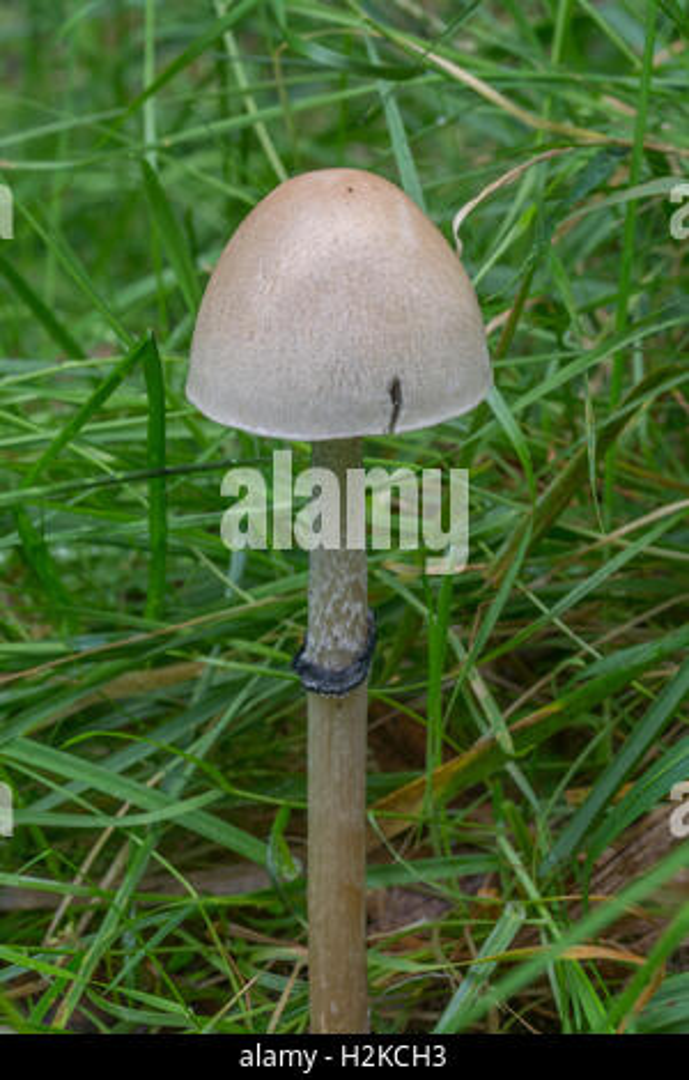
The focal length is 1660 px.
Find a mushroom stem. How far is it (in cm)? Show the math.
Location: (338, 775)
Opposite edges: (338, 440), (338, 1032)
Size in the image = 1032 − 440 = 592 px
Physical size ≈ 7.3 cm
Depth = focal length × physical size / size in the image = 1660 × 7.3 / 592 = 20.5 cm
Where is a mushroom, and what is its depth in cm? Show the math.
Location: (331, 382)
Opposite edges: (338, 168), (338, 1030)
Size in the image = 1030 − 168 = 862 px
Physical size ≈ 9.3 cm
Depth = focal length × physical size / size in the image = 1660 × 9.3 / 862 = 17.9 cm
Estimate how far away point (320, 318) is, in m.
0.17
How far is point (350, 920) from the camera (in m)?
0.21
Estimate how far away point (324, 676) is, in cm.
19.7
